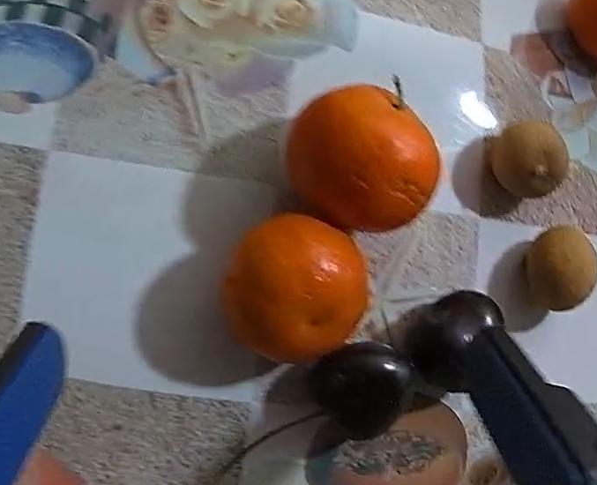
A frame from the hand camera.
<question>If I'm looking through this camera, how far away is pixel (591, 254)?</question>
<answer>That's 15.1 cm.</answer>
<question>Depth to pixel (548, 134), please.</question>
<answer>Pixel (548, 134) sits about 14.9 cm away.</answer>
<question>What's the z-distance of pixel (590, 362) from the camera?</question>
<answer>Roughly 17.3 cm from the viewpoint.</answer>
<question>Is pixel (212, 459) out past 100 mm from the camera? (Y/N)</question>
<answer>Y</answer>
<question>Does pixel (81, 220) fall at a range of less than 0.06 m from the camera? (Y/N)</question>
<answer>N</answer>
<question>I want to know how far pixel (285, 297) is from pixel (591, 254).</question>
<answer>About 9.9 cm apart.</answer>
